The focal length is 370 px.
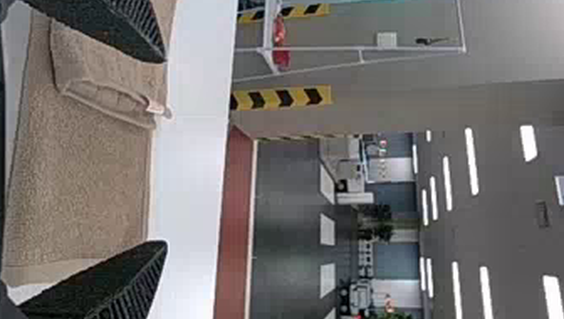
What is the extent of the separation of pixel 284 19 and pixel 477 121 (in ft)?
5.17

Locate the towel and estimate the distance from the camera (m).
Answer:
[83, 177], 0.348 m

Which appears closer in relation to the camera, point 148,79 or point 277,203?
point 148,79

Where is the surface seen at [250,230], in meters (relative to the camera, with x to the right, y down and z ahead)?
(-0.258, 0.605, 3.148)

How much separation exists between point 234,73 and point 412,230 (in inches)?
477.15

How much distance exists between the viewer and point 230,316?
8.938 feet

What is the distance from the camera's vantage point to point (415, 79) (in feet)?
7.02

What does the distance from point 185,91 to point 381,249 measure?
1367.4 cm

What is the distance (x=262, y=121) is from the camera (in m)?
2.73

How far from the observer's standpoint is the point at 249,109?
8.138ft

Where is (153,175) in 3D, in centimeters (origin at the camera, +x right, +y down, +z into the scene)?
(-15.8, 1.9, 46.4)

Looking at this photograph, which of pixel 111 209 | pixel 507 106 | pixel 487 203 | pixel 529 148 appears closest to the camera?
pixel 111 209

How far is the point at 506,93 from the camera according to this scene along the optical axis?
2.11m

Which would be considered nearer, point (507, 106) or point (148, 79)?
point (148, 79)

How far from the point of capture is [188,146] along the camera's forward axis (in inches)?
21.58

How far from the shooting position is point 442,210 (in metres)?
8.82

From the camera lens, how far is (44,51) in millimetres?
310

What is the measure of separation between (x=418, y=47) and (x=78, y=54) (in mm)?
1995
